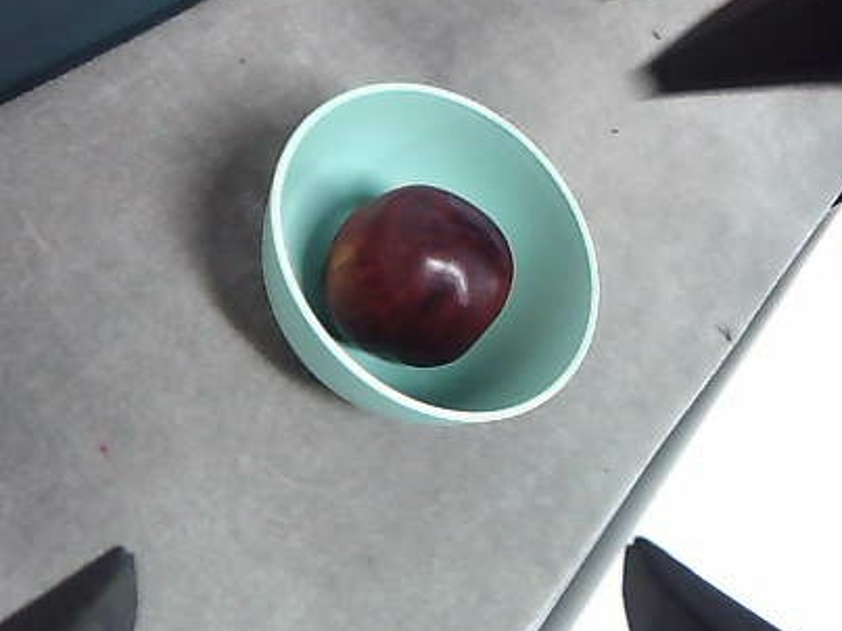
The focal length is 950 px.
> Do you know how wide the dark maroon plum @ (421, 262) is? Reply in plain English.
It measures about 5.9 centimeters.
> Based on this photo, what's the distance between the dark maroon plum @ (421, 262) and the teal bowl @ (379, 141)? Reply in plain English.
Around 6.9 centimeters, point to point.
